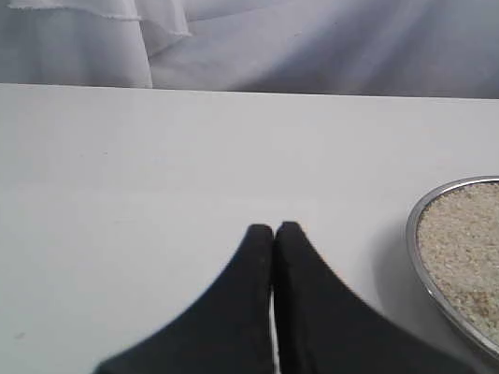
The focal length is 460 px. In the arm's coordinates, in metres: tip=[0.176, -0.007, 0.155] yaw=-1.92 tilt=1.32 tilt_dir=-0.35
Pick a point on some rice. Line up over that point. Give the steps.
Rice: at (494, 241)
Where the gripper would land: below the picture
Offset right in the picture: about 0.187 m
Offset up in the picture: about 0.191 m
Picture right, in the arm's axes = (cos(yaw), sin(yaw)) = (cos(-1.92), sin(-1.92)) = (-0.342, -0.940)
Picture up, in the arm's axes = (-sin(yaw), cos(yaw)) = (0.940, -0.342)
Move = offset right * picture right + offset up * picture up = 0.187 * (-0.342, -0.940) + 0.191 * (0.940, -0.342) = (0.116, -0.241) m
Goal = tip + move = (0.176, -0.007) + (0.116, -0.241) = (0.292, -0.248) m
Length of the move = sqrt(0.116^2 + (-0.241)^2) = 0.267 m
Lined up already (within 0.02 m)? 0.267 >= 0.02, so no
